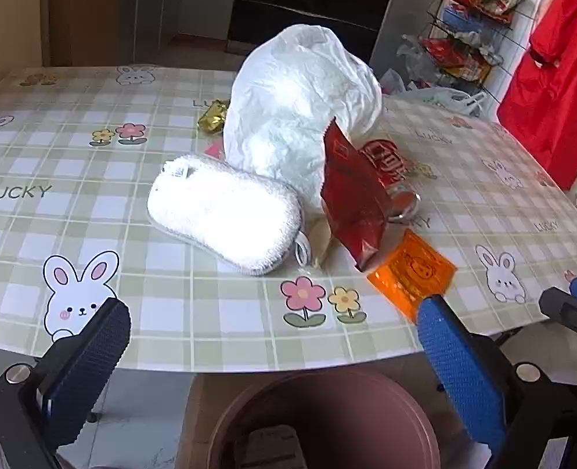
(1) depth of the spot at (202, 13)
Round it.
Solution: Around 184 cm
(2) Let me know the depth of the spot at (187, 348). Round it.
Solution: Around 27 cm
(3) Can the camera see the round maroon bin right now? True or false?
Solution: True
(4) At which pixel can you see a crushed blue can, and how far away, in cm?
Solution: Can't see any crushed blue can
